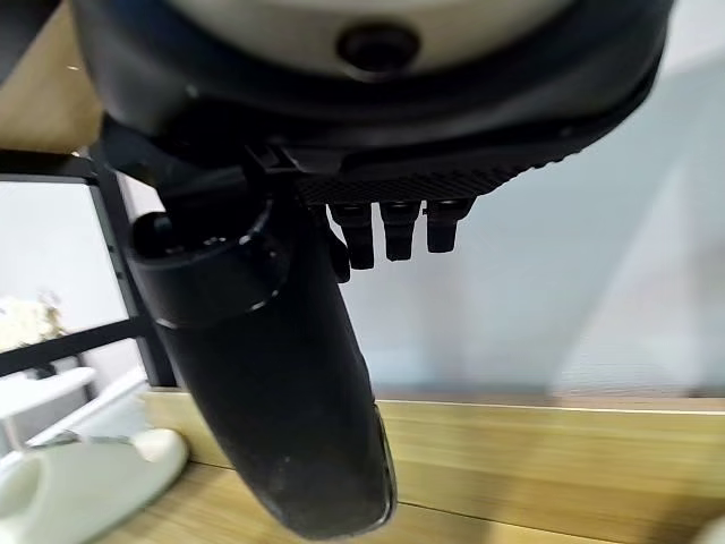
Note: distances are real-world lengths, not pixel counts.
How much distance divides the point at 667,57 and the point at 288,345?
24.3cm

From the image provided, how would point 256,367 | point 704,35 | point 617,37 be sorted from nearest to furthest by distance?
1. point 617,37
2. point 256,367
3. point 704,35

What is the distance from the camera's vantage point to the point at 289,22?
3.9 centimetres

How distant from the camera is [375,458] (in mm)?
79

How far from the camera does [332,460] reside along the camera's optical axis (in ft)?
0.241

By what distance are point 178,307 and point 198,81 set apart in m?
0.033

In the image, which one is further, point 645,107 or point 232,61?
point 645,107

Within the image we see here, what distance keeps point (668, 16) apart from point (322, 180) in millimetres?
51

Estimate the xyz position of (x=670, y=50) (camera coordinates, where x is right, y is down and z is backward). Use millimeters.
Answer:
(159, -119, -174)

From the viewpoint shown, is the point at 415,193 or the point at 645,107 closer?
the point at 415,193

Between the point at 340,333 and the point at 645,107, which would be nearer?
the point at 340,333

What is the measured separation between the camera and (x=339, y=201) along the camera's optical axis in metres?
0.076

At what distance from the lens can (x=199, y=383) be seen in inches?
2.40

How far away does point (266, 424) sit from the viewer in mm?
66

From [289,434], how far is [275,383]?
1.3 cm

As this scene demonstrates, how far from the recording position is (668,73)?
0.177m

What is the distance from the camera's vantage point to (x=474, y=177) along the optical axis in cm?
6.6

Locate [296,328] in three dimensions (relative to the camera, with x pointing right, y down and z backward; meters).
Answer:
(-0.011, 0.008, -0.061)

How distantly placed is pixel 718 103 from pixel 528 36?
0.219m

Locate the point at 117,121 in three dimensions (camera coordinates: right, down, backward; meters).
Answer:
(-0.037, -0.024, -0.052)

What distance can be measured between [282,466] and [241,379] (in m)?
0.024

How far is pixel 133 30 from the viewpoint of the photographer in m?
0.041

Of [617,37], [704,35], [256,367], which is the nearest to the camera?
[617,37]
